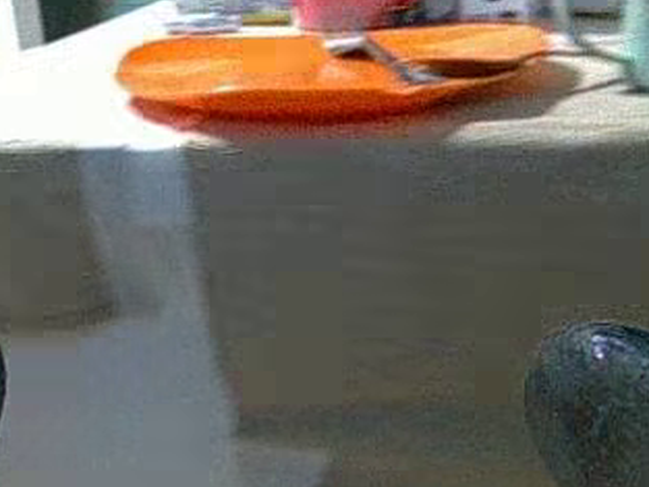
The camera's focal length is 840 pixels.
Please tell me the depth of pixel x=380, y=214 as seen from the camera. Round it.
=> About 36 centimeters.
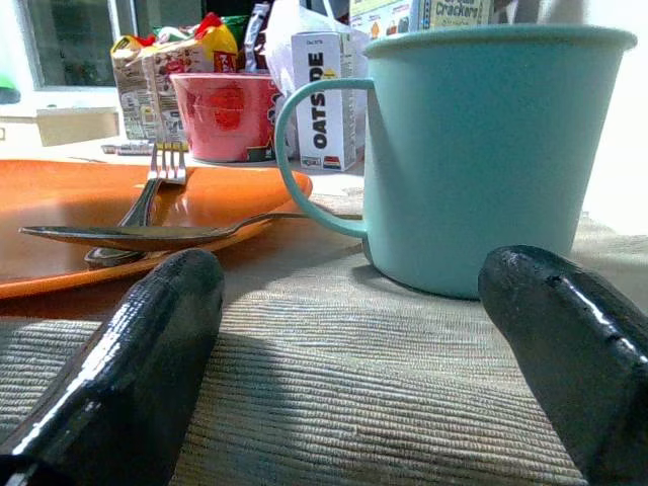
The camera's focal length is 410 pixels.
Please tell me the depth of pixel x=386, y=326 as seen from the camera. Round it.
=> About 12 centimeters.
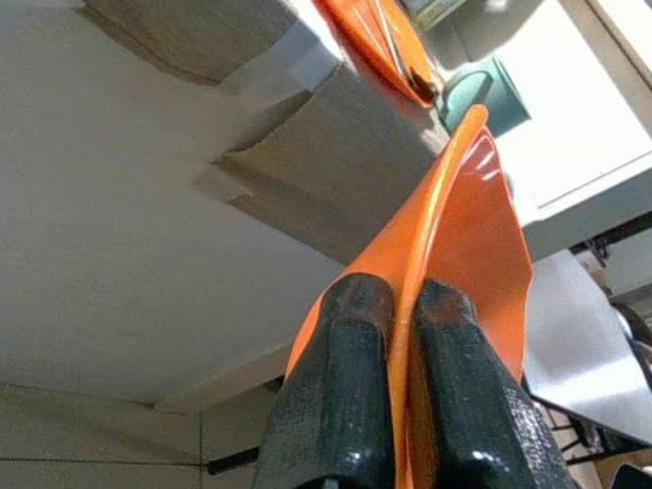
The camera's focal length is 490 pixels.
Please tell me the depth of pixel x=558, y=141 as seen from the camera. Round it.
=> About 62 centimeters.
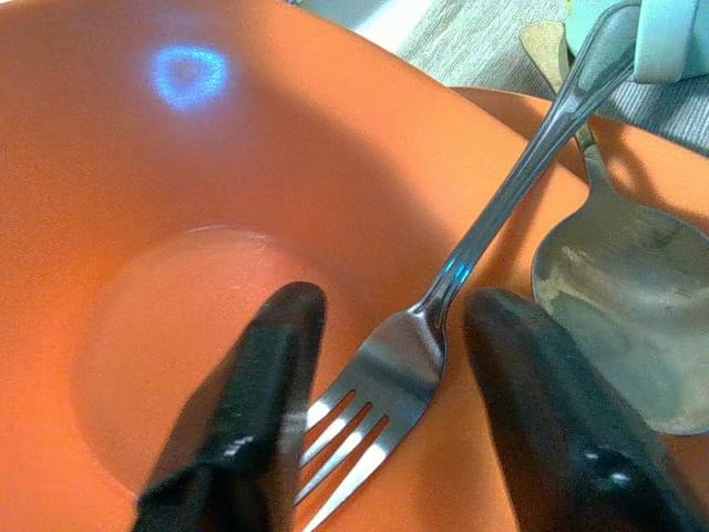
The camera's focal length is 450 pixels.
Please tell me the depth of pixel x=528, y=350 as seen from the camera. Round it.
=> About 7 centimeters.
